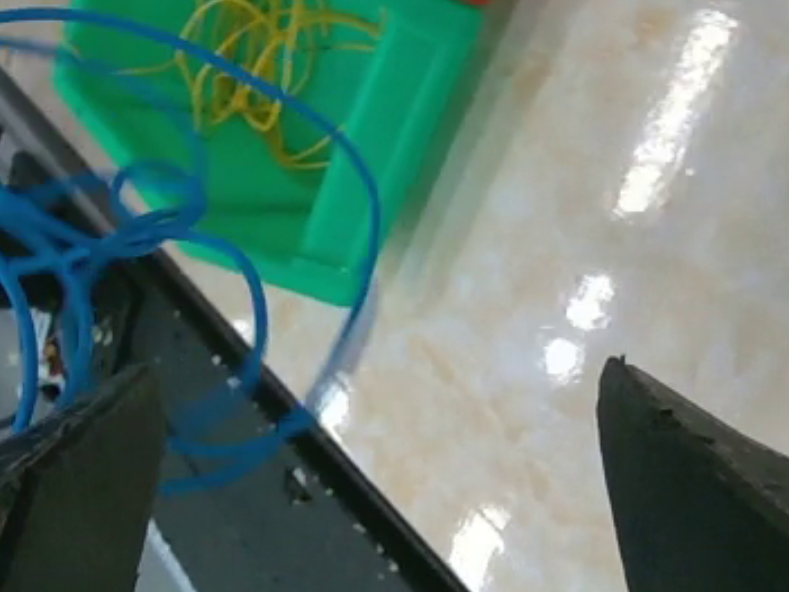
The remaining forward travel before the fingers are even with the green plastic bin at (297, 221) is 0.158 metres.
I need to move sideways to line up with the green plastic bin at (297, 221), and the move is 0.038 metres to the left.
